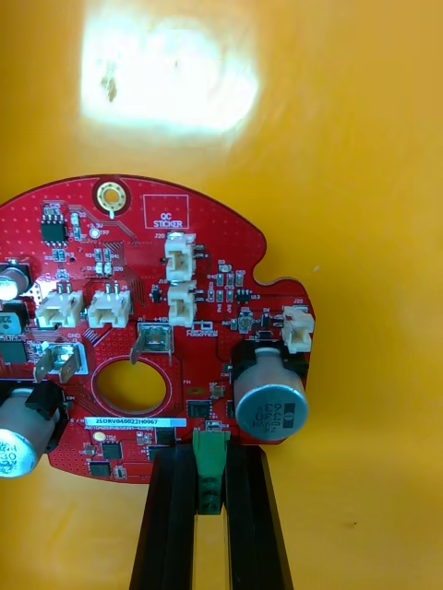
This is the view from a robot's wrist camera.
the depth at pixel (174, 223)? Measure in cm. Approx. 8.1cm
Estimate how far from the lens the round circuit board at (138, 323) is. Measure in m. Approx. 0.090m
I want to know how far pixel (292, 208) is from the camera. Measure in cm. Approx. 9.2cm
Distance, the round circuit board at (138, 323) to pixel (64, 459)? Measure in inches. Approx. 2.1in
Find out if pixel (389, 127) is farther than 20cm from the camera No
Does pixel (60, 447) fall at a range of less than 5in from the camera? Yes
